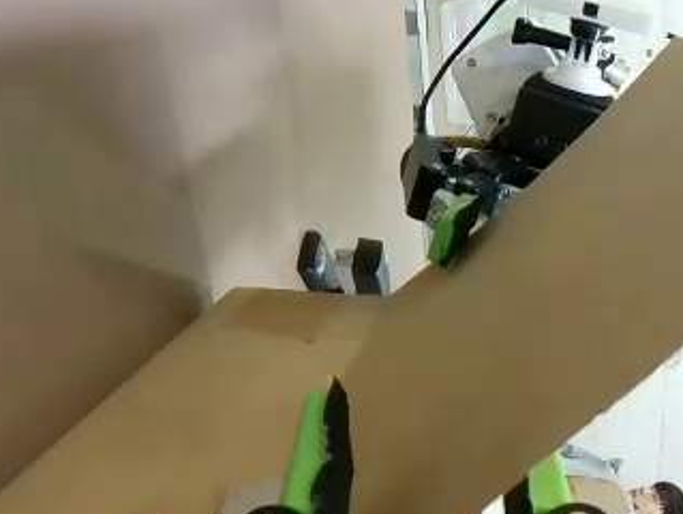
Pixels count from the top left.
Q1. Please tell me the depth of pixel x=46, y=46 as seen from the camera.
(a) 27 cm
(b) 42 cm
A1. a

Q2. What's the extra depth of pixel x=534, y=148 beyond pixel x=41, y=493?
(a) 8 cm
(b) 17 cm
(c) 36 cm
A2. b

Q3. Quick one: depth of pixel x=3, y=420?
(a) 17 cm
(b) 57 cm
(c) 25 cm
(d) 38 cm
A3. c

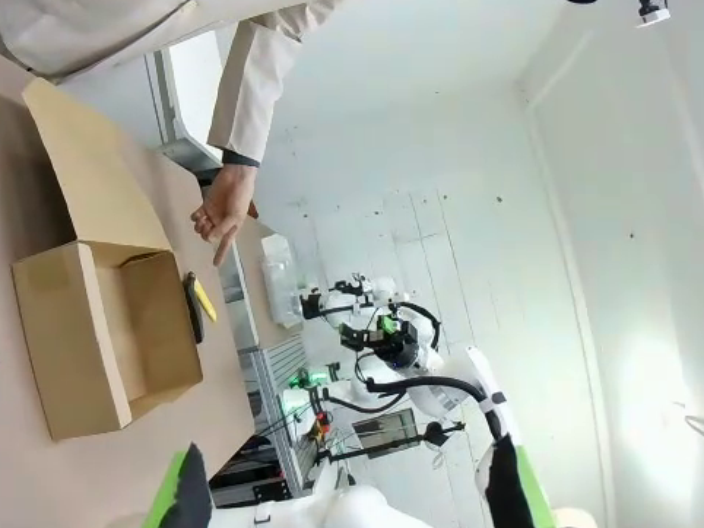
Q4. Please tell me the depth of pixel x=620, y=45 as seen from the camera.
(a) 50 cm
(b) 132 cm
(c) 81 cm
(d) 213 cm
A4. d

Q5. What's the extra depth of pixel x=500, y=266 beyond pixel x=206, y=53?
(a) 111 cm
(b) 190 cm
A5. b

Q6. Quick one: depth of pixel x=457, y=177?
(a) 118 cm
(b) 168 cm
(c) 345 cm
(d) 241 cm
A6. c

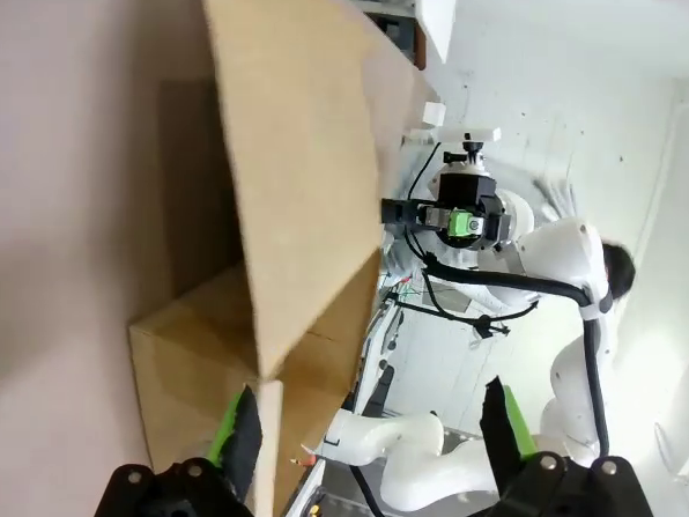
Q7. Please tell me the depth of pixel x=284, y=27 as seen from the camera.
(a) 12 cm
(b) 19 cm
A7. b

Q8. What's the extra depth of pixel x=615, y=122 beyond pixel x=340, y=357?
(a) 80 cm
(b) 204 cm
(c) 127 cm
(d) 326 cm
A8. b

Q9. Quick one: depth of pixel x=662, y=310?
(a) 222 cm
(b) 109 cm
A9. a

